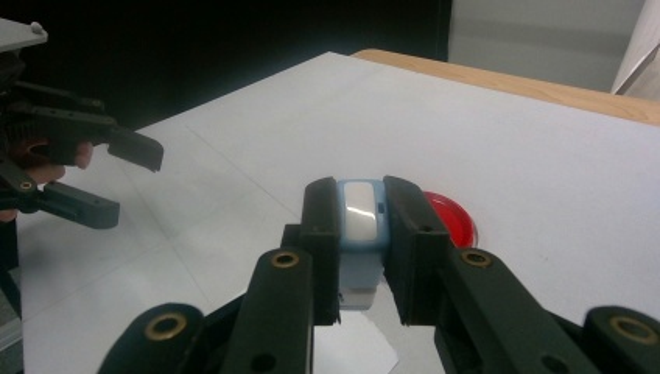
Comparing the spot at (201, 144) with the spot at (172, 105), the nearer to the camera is the spot at (201, 144).
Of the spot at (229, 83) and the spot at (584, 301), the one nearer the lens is the spot at (584, 301).
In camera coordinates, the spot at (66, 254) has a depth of 287 millimetres.
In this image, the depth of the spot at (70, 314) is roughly 238 millimetres.
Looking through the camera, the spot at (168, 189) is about 343 millimetres away.
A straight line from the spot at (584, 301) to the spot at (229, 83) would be 612 millimetres long.
